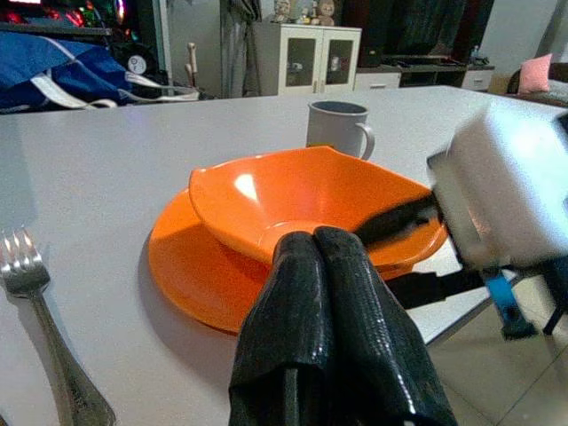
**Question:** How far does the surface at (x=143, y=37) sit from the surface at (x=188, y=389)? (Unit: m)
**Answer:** 1.131 metres

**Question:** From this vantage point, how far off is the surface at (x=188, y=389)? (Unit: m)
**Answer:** 0.187 metres

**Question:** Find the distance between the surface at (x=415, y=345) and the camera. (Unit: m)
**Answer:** 0.062 metres

